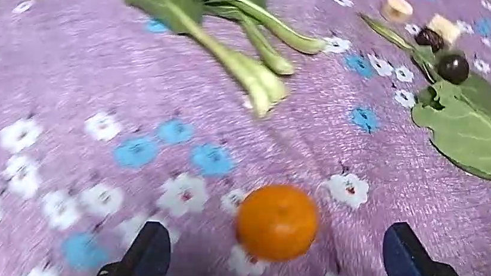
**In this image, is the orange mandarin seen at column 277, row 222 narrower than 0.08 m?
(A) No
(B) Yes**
B

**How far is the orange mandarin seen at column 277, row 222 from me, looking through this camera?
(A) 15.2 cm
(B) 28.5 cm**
A

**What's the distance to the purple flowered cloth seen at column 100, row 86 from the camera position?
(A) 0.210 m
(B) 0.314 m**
A

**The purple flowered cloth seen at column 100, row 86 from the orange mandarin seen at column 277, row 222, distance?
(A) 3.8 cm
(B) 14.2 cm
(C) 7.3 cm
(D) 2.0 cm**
B

